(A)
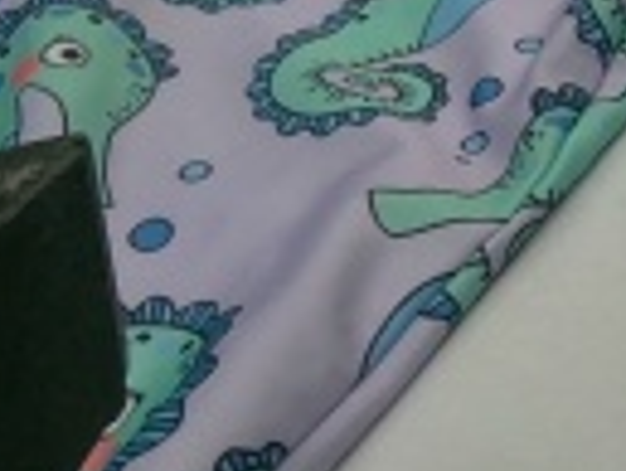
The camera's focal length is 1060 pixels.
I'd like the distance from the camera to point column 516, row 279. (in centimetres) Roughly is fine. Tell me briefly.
Roughly 18 cm.
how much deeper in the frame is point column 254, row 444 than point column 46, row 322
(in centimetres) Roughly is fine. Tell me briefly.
7 cm behind.
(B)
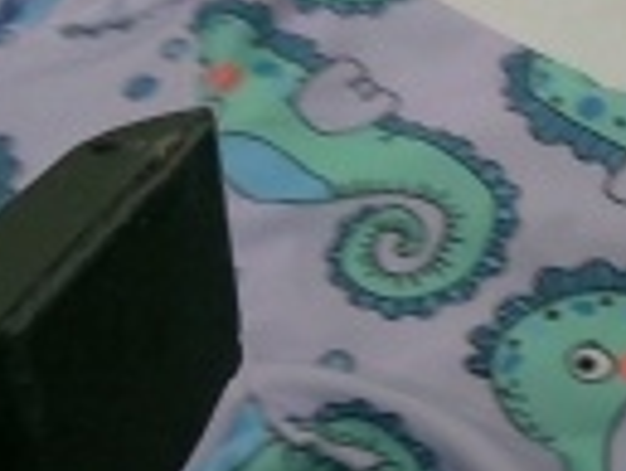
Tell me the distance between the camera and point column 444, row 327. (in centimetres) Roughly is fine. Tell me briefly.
Depth: 21 cm.
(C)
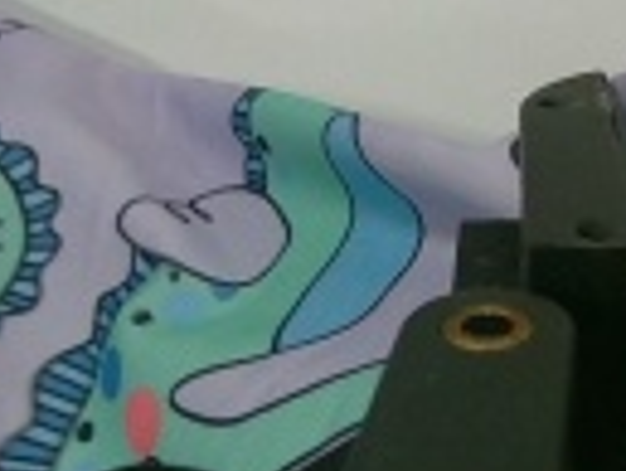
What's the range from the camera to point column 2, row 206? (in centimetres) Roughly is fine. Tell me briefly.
About 18 cm.
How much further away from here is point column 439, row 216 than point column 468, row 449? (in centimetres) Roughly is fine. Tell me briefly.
by 9 cm
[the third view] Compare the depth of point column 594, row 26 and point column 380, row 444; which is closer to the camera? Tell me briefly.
Going with point column 380, row 444.
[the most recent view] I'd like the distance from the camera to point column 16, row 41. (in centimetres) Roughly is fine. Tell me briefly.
Maybe 20 cm.
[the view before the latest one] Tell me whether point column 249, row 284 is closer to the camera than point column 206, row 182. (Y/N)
N
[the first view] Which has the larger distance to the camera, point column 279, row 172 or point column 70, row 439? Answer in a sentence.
My answer is point column 279, row 172.
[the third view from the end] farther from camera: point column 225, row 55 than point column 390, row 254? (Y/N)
Y
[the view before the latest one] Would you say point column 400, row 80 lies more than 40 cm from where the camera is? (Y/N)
N
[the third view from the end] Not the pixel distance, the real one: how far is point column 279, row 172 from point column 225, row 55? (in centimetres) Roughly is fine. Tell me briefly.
roughly 5 cm
